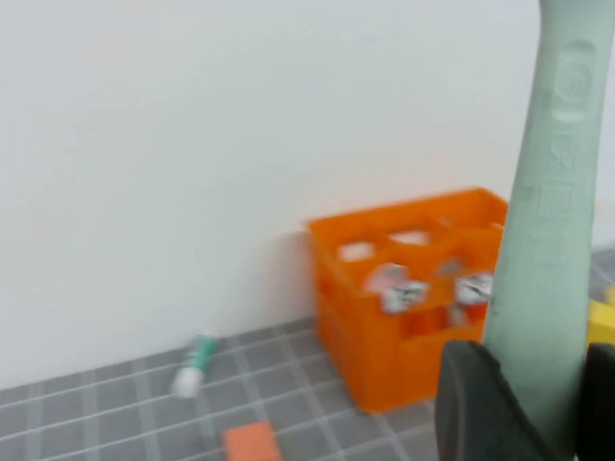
Prompt: Which is closer to the camera if you compare point (160, 181) and the mint-green spoon at pixel (553, 241)?
Response: the mint-green spoon at pixel (553, 241)

Prompt: which of point (113, 107) and point (175, 253) does the camera see from farther away
Response: point (175, 253)

Prompt: What's the distance from my viewpoint to point (249, 308)? Measure in centimetres.
Response: 60.7 cm

